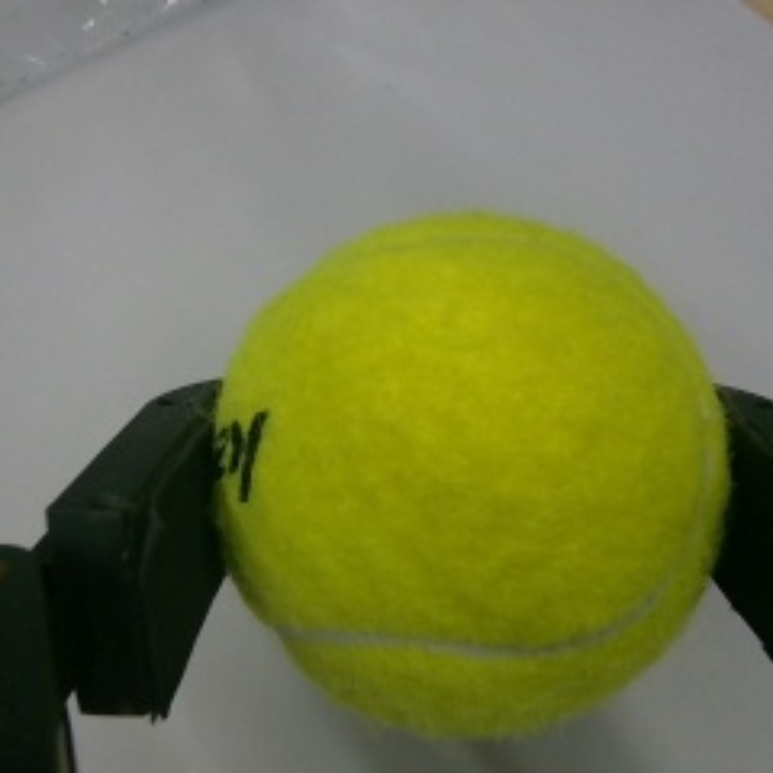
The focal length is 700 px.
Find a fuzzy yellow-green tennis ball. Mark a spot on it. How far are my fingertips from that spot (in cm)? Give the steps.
Where the fingertips would meet: at (453, 426), depth ≈ 11.2 cm
Fuzzy yellow-green tennis ball: at (471, 436), depth ≈ 7.1 cm
Ahead = object depth − fingertip depth = 7.1 − 11.2 = -4.1 cm
Right of the fingertips ≈ -0.1 cm
Down from the fingertips ≈ -0.1 cm
Distance = √(ahead² + right² + down²) = √((-4.1)² + (-0.1)² + (-0.1)²) = 4.1 cm
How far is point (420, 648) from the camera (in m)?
0.073
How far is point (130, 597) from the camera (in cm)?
6.7
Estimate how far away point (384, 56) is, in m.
0.204
